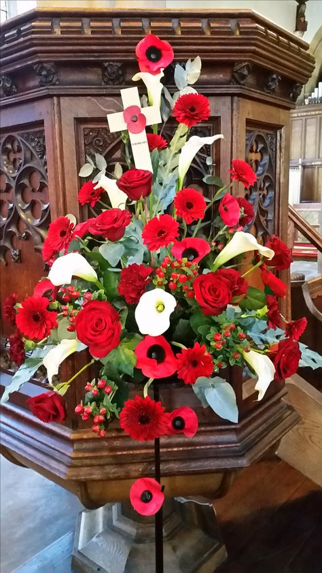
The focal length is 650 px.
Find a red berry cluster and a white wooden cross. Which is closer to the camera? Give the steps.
Red berry cluster: pixel (176, 275), depth: about 95.3 cm
White wooden cross: pixel (134, 137), depth: about 106.8 cm
Comparison: 95.3 < 106.8
Answer: red berry cluster
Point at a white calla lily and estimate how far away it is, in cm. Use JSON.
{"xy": [240, 248], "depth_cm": 102.4}
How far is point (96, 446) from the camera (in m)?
1.195
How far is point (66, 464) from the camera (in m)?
1.183
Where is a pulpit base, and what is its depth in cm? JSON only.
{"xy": [136, 539], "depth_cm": 141.2}
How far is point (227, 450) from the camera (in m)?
1.201
